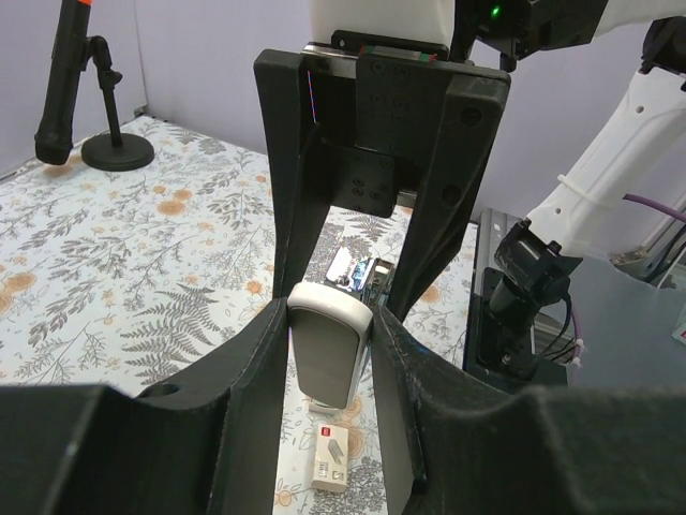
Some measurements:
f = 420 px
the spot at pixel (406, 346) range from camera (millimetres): 101
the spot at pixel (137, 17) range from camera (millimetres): 796
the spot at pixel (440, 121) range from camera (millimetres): 159
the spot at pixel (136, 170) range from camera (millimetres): 708
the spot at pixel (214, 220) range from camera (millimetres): 642
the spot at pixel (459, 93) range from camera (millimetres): 149
